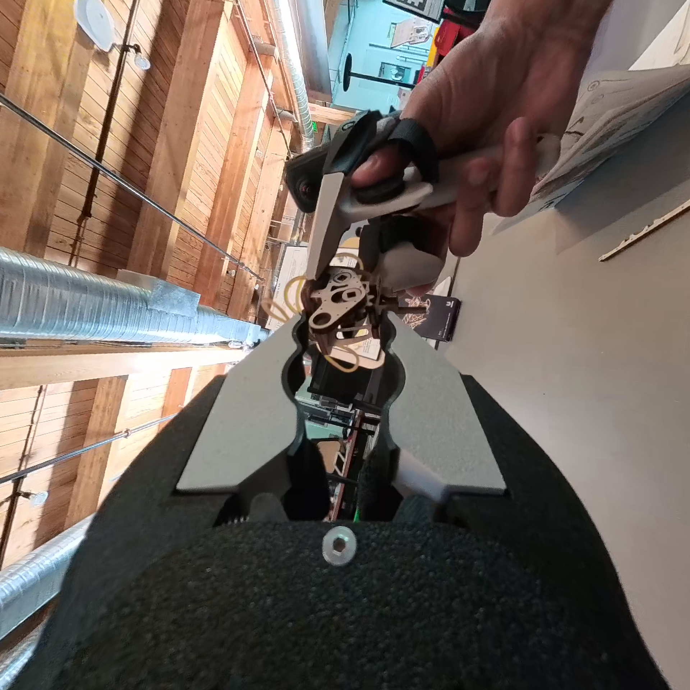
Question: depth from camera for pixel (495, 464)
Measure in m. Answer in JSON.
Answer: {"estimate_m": 0.067}

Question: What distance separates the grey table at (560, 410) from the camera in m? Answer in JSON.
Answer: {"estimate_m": 0.260}

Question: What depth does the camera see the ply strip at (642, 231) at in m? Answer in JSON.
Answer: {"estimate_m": 0.216}

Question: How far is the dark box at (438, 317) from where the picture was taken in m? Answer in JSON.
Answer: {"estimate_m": 0.618}

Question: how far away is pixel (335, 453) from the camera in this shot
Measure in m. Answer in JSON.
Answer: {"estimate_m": 2.726}

